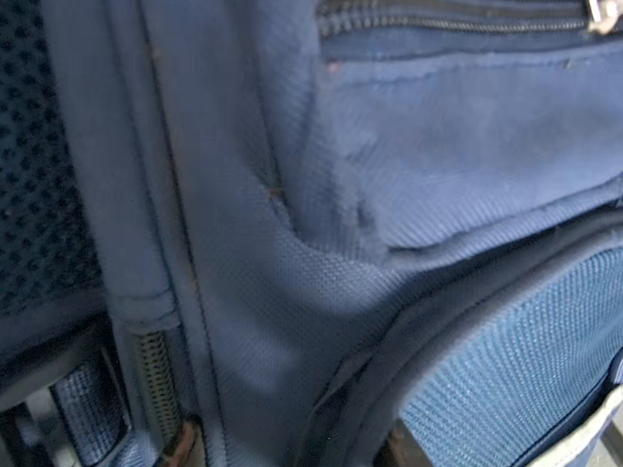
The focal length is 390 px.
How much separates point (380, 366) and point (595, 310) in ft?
0.29

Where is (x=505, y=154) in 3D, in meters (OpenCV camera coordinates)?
(0.039, -0.015, 0.081)

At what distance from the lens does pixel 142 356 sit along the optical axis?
0.09 meters

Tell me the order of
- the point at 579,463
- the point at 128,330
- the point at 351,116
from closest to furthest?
the point at 351,116, the point at 128,330, the point at 579,463

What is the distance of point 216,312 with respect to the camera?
0.08m

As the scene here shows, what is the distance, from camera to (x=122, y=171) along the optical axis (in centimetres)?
7.4

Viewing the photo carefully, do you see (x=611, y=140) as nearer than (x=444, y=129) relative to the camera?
No

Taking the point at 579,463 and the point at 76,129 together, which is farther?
the point at 579,463

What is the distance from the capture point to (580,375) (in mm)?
169

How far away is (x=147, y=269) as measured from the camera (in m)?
0.08

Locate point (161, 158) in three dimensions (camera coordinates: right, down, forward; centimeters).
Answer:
(-2.9, -1.3, 7.3)

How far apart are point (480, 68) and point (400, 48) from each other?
0.80 inches

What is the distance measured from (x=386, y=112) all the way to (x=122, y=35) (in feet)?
0.15

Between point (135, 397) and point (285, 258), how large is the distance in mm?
51

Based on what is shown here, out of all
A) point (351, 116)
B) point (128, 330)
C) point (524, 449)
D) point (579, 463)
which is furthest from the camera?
point (579, 463)

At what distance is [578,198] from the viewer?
9.8 cm

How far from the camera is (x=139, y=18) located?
62 millimetres

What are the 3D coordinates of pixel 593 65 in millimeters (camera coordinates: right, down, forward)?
(66, -37, 95)

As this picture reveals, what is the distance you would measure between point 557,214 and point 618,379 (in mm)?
159

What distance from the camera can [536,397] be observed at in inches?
5.72

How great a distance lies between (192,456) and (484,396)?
8.2 cm

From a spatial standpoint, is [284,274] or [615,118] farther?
[615,118]

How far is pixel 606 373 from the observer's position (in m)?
0.20
